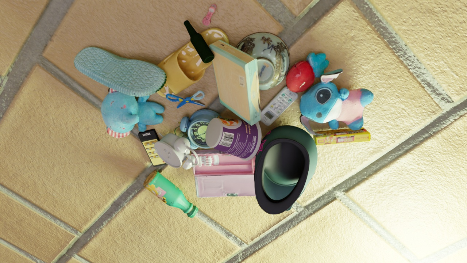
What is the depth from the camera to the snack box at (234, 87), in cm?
87.5
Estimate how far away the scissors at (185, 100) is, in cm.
97.2
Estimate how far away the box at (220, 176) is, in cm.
110.6
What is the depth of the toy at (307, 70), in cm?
90.5
